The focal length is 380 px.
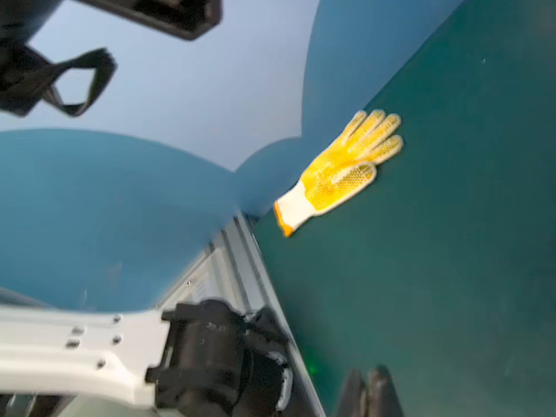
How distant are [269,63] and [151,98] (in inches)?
6.93

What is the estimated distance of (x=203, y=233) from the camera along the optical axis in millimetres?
719

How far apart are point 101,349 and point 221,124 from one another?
367 millimetres

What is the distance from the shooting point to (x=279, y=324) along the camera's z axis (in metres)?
0.492

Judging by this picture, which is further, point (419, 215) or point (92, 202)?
point (92, 202)

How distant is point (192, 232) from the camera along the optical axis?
713mm

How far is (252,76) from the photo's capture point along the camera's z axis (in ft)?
1.969

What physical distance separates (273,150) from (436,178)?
312 mm

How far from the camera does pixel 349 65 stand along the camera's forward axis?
621mm

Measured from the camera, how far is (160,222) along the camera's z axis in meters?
0.687

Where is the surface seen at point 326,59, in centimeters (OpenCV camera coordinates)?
(8.2, -23.1, 61.2)

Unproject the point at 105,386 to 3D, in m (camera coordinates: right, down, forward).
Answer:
(-0.127, 0.127, 0.340)

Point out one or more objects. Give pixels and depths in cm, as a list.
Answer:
- yellow glove (342, 170): 56.8 cm

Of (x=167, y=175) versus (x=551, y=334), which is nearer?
(x=551, y=334)

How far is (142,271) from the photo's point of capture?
0.728 metres

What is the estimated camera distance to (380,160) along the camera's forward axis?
1.709 ft

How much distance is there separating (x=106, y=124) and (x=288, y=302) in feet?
1.132

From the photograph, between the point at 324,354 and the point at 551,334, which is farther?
the point at 324,354
